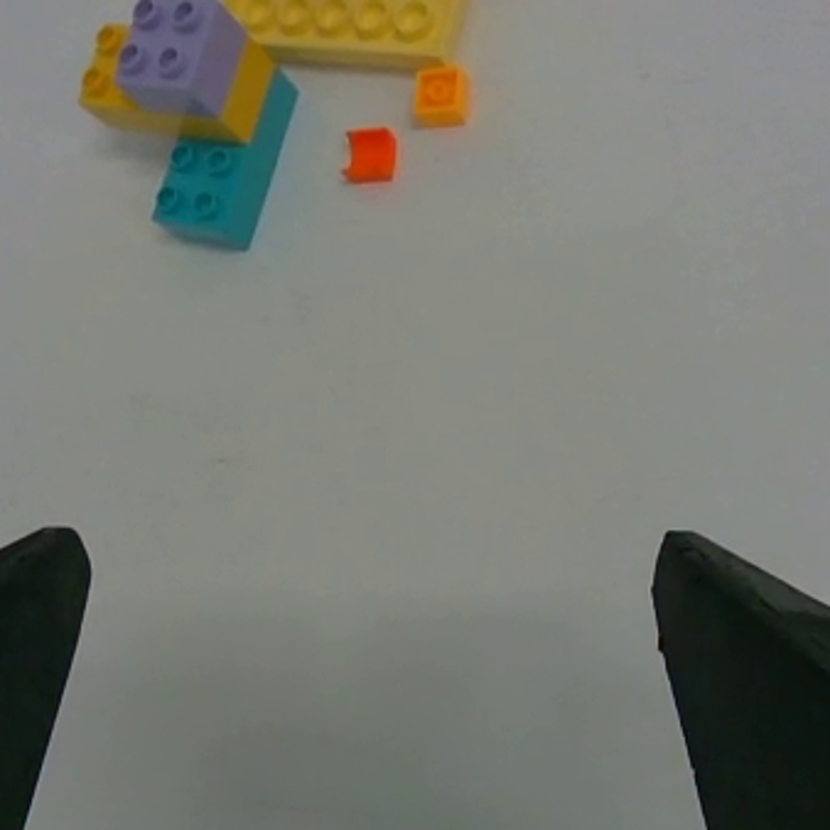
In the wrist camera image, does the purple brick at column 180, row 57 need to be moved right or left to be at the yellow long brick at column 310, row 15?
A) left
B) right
B)
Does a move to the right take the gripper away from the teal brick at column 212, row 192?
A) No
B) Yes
B)
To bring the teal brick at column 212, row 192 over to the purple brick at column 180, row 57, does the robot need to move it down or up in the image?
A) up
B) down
A)
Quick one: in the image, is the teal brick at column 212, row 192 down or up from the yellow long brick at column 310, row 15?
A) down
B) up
A)
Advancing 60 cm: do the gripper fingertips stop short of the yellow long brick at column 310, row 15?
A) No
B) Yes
A)
